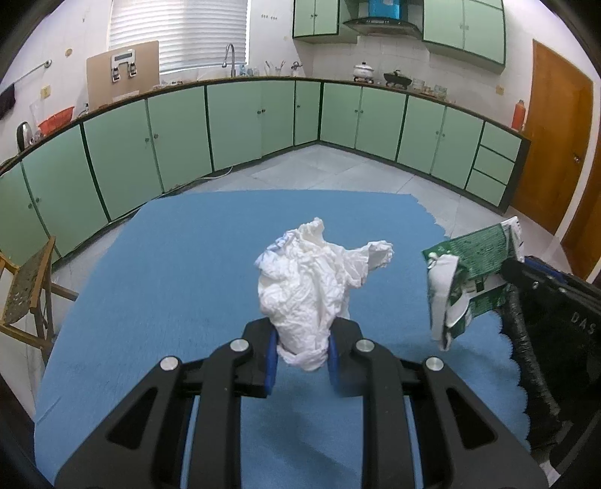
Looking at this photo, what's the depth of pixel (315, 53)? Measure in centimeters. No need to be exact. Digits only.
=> 230
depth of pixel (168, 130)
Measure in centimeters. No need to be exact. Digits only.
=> 118
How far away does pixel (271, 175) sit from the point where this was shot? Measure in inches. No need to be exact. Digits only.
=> 68
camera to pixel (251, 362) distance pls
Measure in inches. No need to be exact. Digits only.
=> 3
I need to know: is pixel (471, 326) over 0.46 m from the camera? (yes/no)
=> No.
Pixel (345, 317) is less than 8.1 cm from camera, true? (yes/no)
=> No.
